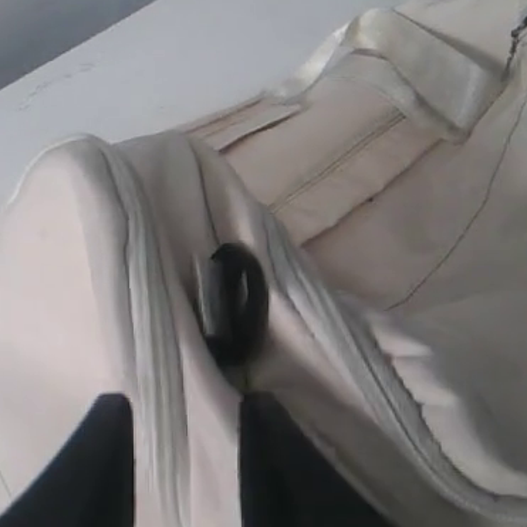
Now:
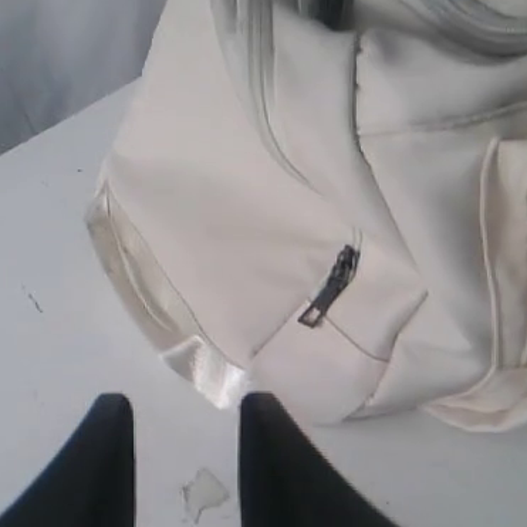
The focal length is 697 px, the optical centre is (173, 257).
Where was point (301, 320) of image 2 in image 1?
out of view
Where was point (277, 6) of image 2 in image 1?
[184, 348]
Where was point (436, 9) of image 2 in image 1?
[363, 392]
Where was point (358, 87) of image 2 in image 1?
out of view
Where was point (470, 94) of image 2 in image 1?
out of view
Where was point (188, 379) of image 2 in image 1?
out of view
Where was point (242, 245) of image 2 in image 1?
hidden
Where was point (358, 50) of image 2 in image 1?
hidden
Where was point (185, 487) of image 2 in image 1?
out of view
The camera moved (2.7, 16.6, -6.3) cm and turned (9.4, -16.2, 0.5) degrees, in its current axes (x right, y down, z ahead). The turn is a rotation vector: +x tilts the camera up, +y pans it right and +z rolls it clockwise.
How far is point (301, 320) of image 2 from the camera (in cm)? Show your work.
Match in image 1: out of view, so can't triangulate
Depth by eye ≈ 30.8 cm
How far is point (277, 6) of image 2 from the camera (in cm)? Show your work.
Match in image 1: (184, 348)
Lens distortion: small
With the camera's turn undone = (184, 348) rotated by (-9.4, 16.2, -0.5) degrees = (394, 475)
Parallax in y = 475 − 6 = 469 px
Pixels from centre = 475 − 257 = 218 px
Depth = (focal length × move down − pixels from centre × move ahead) ÷ parallax = (697 × 16.6 − 218 × (-6.3)) ÷ 469 = (11570.2 − (-1373.4)) ÷ 469 = 12943.6 ÷ 469 = 27.6 cm
